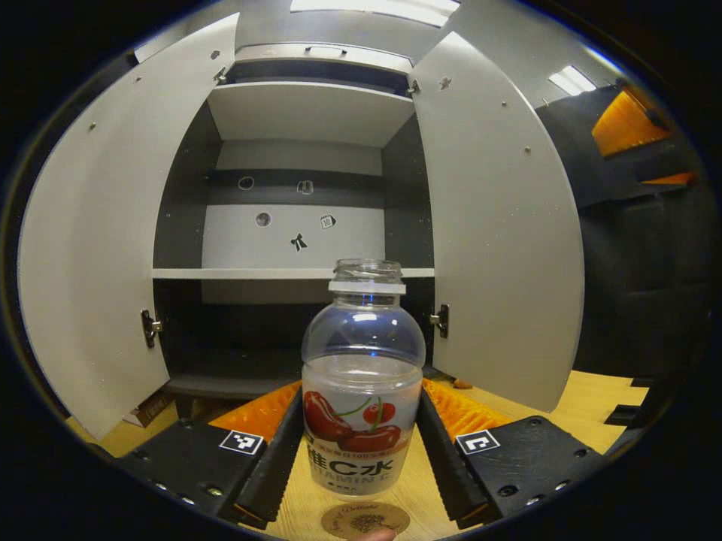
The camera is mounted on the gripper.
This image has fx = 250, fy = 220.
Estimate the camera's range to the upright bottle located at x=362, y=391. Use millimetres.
86 millimetres

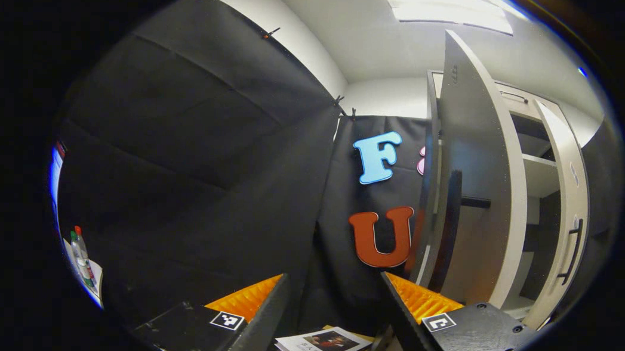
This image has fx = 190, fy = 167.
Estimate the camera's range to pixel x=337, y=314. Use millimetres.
755 millimetres

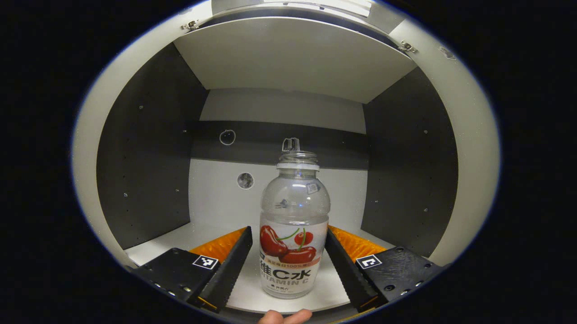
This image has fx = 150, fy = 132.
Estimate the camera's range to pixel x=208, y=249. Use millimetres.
85 millimetres

